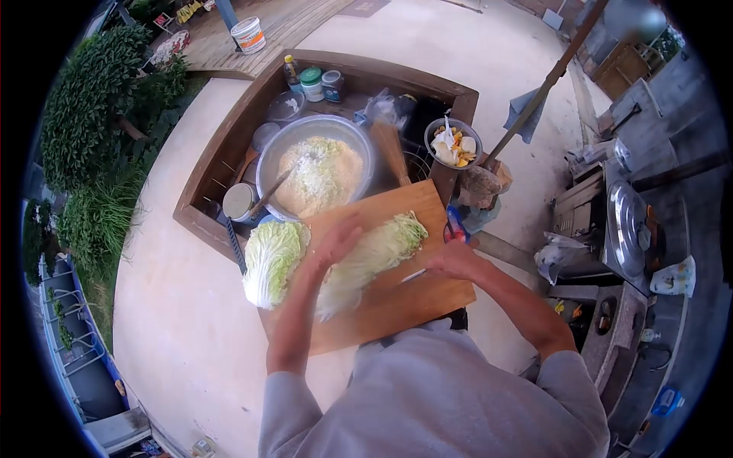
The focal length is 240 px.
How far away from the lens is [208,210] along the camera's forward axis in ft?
2.57

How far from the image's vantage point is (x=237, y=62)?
1.93m

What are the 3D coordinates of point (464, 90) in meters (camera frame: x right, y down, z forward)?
(0.329, -0.559, 0.797)

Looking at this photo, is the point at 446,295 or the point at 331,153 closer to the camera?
the point at 446,295

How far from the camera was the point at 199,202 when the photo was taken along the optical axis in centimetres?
72.6

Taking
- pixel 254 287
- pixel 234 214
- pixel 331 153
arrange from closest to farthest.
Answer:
pixel 254 287 < pixel 234 214 < pixel 331 153

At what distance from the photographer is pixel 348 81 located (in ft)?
3.28

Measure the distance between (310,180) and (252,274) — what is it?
35.1 cm

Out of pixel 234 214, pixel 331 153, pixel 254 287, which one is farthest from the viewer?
pixel 331 153

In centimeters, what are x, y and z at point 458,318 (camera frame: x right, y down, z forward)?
(22.1, 26.8, 63.5)

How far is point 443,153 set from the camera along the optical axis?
0.64m

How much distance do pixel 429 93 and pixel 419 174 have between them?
362 mm

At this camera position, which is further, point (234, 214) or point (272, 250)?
point (234, 214)

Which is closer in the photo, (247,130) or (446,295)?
(446,295)

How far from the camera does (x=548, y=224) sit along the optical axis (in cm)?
168.8

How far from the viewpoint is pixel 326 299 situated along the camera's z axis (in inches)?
22.50

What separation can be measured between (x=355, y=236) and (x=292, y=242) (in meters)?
0.19

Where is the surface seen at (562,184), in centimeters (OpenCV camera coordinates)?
(175.6, -42.1, 179.0)

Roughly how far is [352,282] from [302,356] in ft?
0.78

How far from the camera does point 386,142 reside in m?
0.81

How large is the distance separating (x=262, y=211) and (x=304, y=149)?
0.893 feet

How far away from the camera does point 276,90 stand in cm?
87.5

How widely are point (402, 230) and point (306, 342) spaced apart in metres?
0.36
